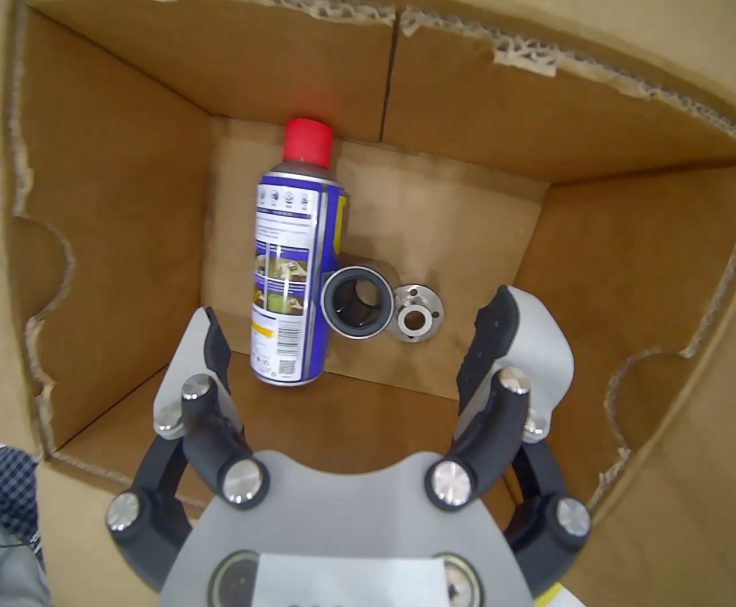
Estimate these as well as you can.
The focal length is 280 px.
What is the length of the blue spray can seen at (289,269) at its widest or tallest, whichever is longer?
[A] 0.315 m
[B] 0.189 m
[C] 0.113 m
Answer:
B
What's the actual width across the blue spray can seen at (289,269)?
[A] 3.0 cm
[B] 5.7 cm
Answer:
B
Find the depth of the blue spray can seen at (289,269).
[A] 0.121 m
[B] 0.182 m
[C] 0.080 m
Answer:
B
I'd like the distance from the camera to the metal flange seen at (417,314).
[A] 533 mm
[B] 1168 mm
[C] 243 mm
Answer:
C
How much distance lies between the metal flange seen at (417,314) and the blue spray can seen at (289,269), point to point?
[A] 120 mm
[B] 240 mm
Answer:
A
